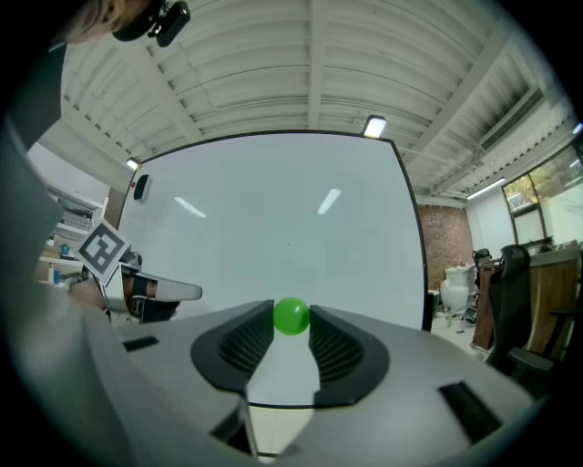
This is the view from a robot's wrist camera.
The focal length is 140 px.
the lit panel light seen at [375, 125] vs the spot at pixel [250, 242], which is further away the lit panel light seen at [375, 125]
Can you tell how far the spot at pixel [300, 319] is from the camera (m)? 0.096 metres
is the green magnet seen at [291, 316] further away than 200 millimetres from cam no
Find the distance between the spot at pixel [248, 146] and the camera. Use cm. 42.3 centimetres
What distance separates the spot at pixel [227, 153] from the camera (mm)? 418 millimetres
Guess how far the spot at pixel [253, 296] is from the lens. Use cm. 31.3 centimetres
